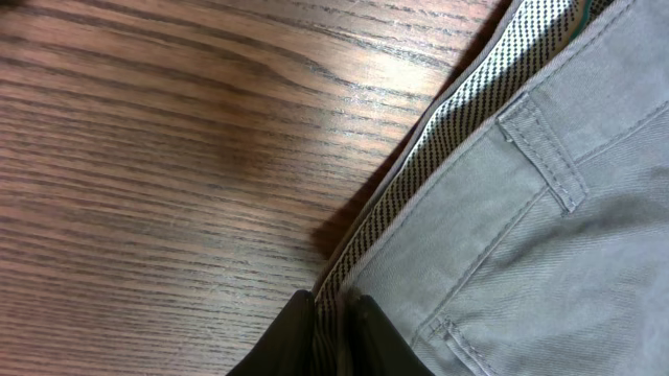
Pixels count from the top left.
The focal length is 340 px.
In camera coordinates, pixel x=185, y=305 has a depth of 0.130 meters.
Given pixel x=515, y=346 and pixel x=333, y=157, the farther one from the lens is pixel x=515, y=346.
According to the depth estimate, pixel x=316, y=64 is 0.110 meters from the camera.
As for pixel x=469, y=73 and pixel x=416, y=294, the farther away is pixel x=416, y=294.
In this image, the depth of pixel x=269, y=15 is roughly 0.104 meters.
